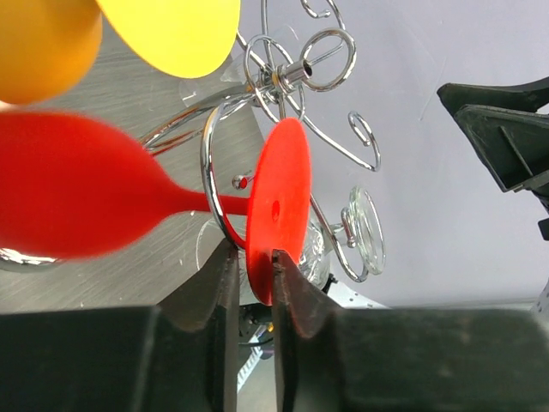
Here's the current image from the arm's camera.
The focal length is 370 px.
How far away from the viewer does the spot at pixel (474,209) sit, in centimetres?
That's 73.0 cm.

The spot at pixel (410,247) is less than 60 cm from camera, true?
No.

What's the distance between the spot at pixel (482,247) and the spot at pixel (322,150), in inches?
The distance is about 14.9 in.

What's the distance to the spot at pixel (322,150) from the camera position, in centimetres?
I'd estimate 80.8 cm.

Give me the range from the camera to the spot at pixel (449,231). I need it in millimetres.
768 mm or so.

